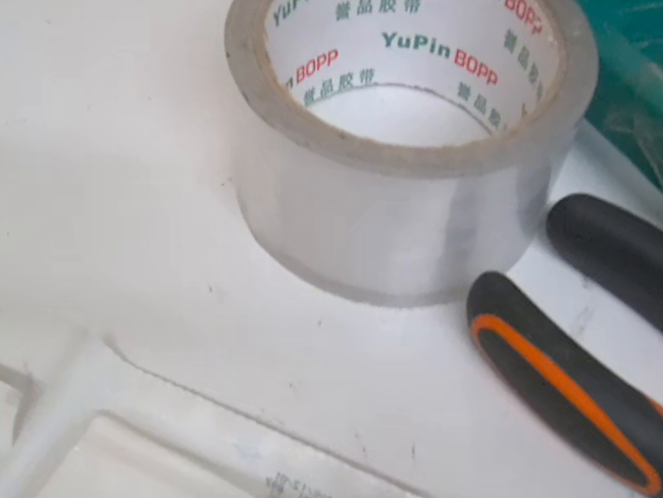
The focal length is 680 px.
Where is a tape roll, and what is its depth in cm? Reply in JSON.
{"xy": [391, 200], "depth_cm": 15.7}
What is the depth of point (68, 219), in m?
0.202
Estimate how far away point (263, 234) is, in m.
0.192
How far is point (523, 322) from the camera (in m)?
0.161
